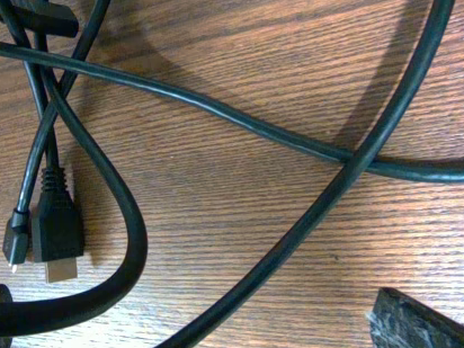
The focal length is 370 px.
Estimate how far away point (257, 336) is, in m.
0.140
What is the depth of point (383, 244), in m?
0.122
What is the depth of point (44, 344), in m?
0.187
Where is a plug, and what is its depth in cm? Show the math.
Location: (58, 226)
Endpoints: (58, 167), (58, 280)
Size in the image = 280 - 167 = 113 px
True size: about 5.3 cm
Depth = focal length * true size / size in the image = 370 * 5.3 / 113 = 17.4 cm
